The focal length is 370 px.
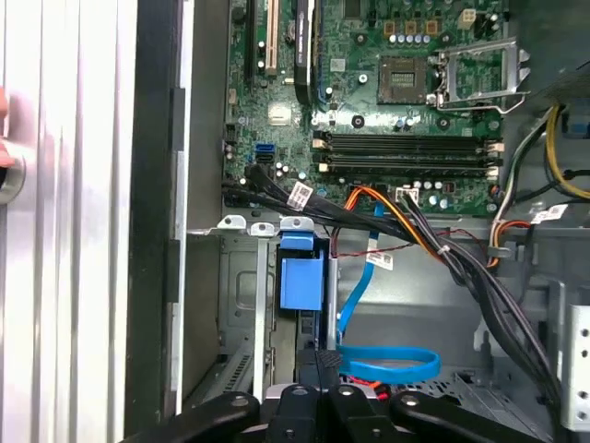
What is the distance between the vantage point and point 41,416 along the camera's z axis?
1.200 ft

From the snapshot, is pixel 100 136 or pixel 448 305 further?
pixel 100 136

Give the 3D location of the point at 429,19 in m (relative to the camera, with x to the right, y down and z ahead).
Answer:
(0.121, -0.182, 0.321)

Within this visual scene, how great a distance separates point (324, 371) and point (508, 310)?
0.532 ft

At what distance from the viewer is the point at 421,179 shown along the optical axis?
31.8 cm

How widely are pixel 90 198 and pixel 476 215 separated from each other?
36.9 cm

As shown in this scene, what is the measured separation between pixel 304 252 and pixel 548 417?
171mm

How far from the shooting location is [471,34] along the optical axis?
12.50 inches

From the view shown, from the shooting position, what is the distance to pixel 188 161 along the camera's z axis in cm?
18.5

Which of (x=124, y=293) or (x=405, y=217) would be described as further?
(x=124, y=293)

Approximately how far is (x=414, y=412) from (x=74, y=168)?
0.381 m

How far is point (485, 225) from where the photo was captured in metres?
0.324

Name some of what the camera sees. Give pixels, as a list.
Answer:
- blue flat cable (387, 360)

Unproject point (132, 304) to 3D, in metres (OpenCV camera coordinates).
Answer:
(-0.078, 0.038, 0.178)

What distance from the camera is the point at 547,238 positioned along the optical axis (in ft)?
0.813

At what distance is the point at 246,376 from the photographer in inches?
11.08

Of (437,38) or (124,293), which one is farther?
(124,293)

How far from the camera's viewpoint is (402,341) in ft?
1.119
